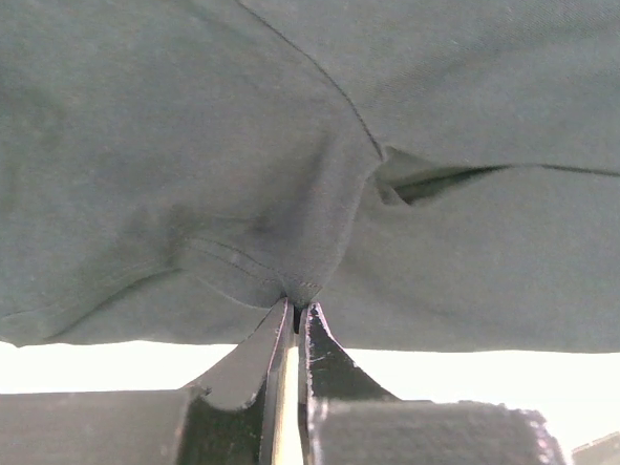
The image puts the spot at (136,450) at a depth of 0.031 metres.
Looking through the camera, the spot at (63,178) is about 0.174 metres away.
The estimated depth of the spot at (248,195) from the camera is 0.193 metres.
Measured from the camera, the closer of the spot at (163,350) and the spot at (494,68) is the spot at (494,68).
